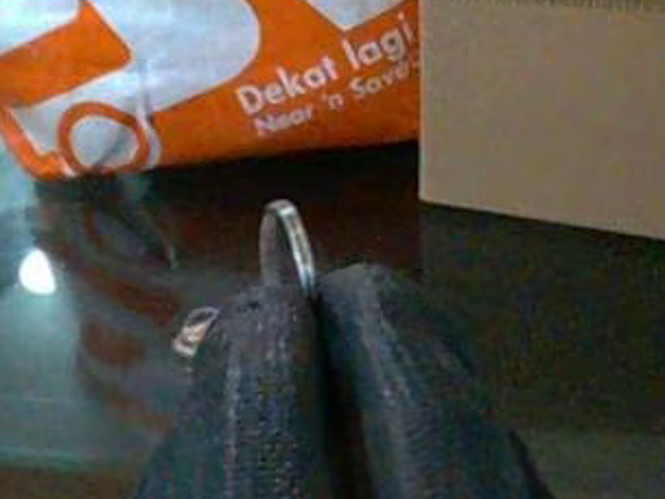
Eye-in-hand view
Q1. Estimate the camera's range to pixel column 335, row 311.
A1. It's 0.08 m away.

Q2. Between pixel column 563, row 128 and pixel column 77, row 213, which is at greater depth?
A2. Pixel column 77, row 213 lies farther out.

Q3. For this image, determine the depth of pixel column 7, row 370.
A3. I'd estimate 0.39 m.

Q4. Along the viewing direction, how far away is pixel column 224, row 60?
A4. That's 0.44 m.

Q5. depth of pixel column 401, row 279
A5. Maybe 0.09 m.

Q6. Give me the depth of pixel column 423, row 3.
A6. About 0.39 m.

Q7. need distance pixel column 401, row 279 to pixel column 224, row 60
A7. My estimate is 0.37 m.

